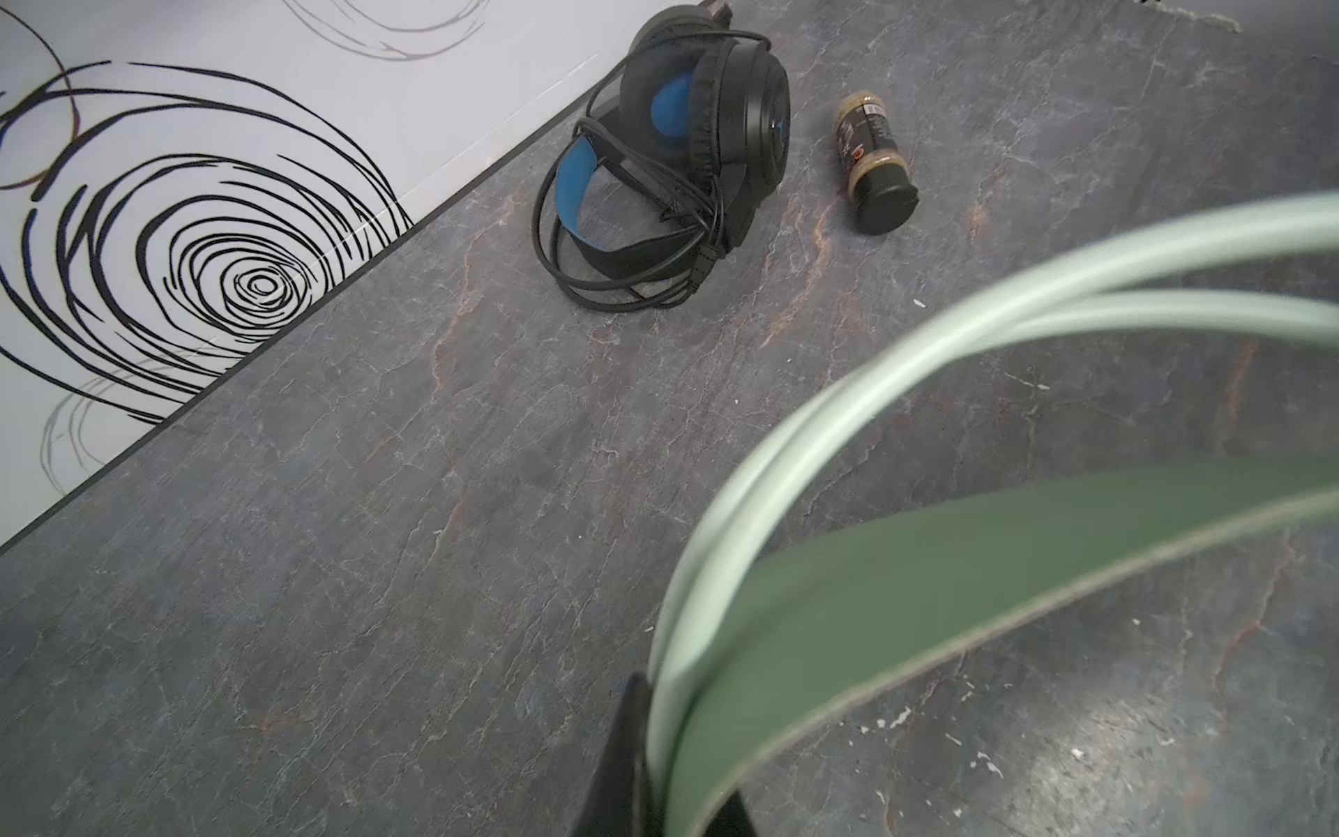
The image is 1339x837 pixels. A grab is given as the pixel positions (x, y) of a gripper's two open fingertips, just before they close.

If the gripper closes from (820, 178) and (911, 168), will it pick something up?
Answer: Yes

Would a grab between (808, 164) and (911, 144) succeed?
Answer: Yes

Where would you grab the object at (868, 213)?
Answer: [[815, 194], [914, 164]]

